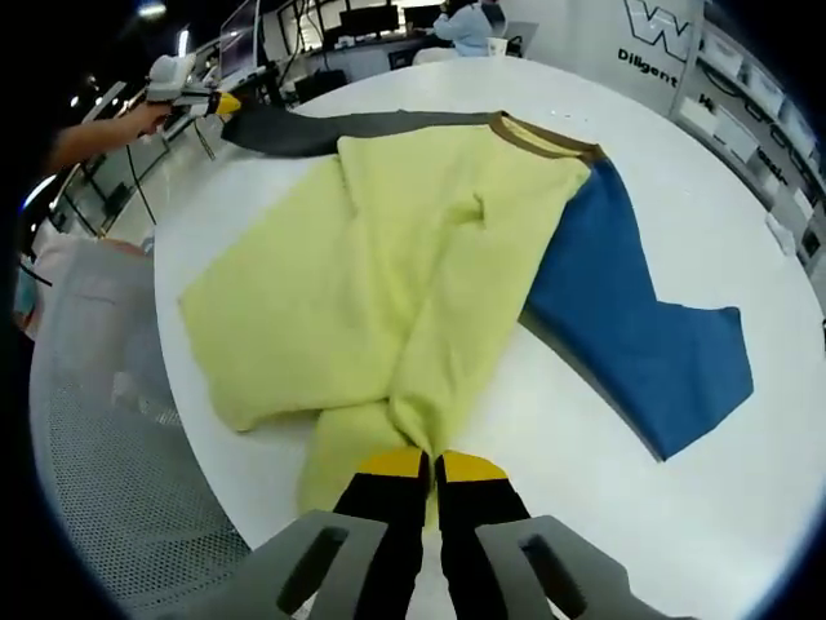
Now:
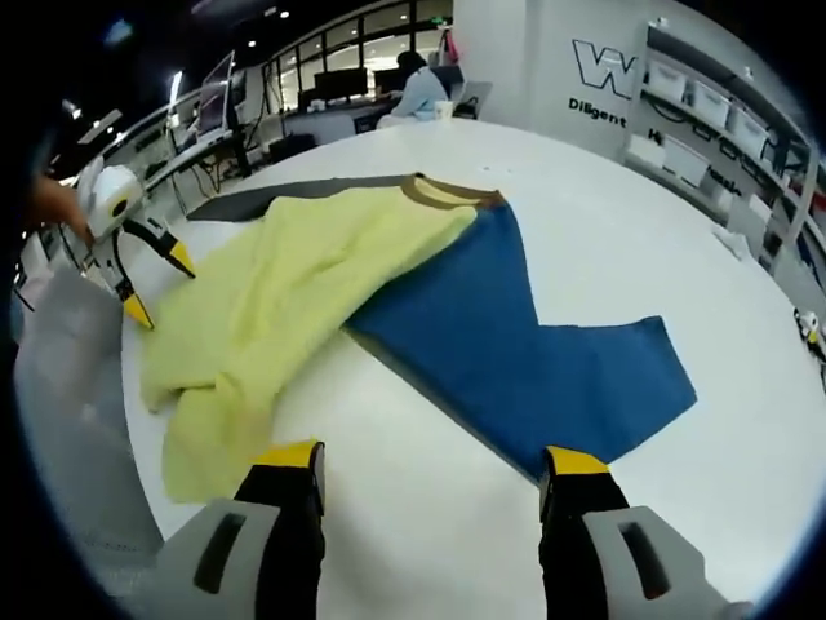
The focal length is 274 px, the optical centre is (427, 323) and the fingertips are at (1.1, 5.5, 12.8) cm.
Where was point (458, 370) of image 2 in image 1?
[603, 344]
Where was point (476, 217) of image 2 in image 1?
[589, 174]
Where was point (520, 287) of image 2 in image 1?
[637, 258]
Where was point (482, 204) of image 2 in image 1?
[584, 158]
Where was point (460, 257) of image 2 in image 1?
[582, 220]
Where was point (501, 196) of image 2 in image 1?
[602, 152]
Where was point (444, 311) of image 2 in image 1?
[582, 280]
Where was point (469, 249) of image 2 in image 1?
[586, 211]
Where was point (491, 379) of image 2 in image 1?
[627, 354]
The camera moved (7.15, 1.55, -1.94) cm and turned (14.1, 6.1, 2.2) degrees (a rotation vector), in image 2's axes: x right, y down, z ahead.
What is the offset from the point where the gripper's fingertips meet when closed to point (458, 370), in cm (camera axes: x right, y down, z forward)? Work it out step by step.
Match in image 1: (603, 344)
Lens distortion: too large to triangulate
Depth by eye: about 16.3 cm
Right of the camera = (x - centre x) * depth / focal length = (458 - 427) * 16.3 / 274 = 1.8 cm
Down from the camera = (y - centre y) * depth / focal length = (370 - 323) * 16.3 / 274 = 2.8 cm
Offset = (right, down, depth) - fingertips = (1.8, 2.8, 16.3) - (1.1, 5.5, 12.8) = (0.7, -2.7, 3.5) cm
Is that point where the fingertips would close? no
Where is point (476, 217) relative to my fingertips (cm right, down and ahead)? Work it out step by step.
Match in image 1: (589, 174)
Lens distortion: too large to triangulate
Depth by eye: about 27.1 cm
Right of the camera: about 5.2 cm
Down from the camera: about -11.2 cm
Offset = (right, down, depth) - fingertips = (5.2, -11.2, 27.1) - (1.1, 5.5, 12.8) = (4.1, -16.7, 14.3) cm
Is that point where the fingertips would close? no
